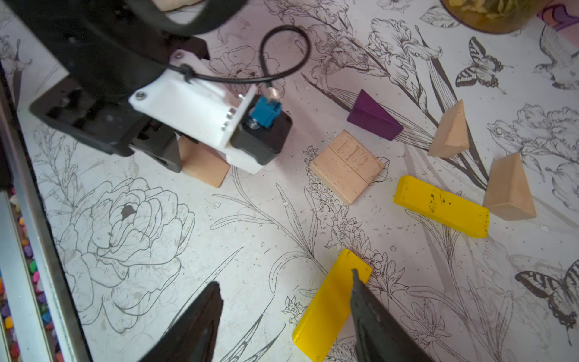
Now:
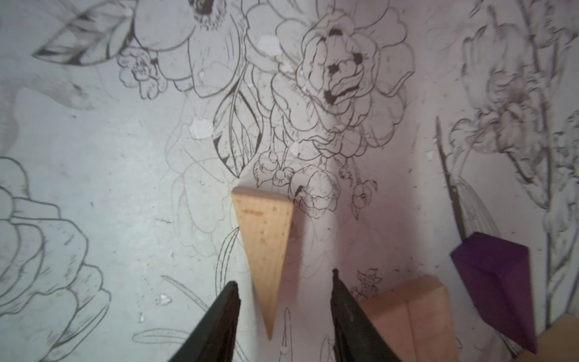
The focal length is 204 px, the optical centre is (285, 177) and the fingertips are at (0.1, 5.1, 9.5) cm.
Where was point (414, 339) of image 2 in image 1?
[343, 159]
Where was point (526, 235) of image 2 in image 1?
[385, 91]
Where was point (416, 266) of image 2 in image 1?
[333, 134]
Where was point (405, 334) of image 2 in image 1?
[337, 159]
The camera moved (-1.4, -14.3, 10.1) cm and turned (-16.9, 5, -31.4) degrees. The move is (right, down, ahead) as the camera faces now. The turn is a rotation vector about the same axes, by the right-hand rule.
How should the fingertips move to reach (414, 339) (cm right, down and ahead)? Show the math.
In image 1: (343, 159)
Lens distortion: small
With the camera's turn undone = (343, 159) rotated by (16.9, -5, 31.4) degrees = (344, 129)
Disparity in y = 129 − 339 = -210 px
Pixels from centre = 129 − 177 = -48 px
Depth = (focal length × move down − pixels from centre × move ahead) ÷ disparity = (204 × (-14.3) − (-48) × 10.1) ÷ (-210) = (-2917.2 − (-484.8)) ÷ (-210) = -2432.4 ÷ (-210) = 11.6 cm
Right of the camera ≈ 7.4 cm
Down from the camera ≈ 8.6 cm
Offset = (right, down, depth) − fingertips = (7.4, 8.6, 11.6) − (0.1, 5.1, 9.5) = (7.3, 3.5, 2.1) cm
If I closed now, would that point be between the fingertips? no
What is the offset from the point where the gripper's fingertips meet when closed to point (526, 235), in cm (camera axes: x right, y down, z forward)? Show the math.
In image 1: (385, 91)
Lens distortion: small, but non-square pixels can throw off triangulation
Estimated depth ≈ 15.5 cm
Right of the camera ≈ 18.4 cm
Down from the camera ≈ 4.2 cm
Offset = (right, down, depth) − fingertips = (18.4, 4.2, 15.5) − (0.1, 5.1, 9.5) = (18.3, -0.9, 6.0) cm
If I closed now, would that point be between the fingertips? no
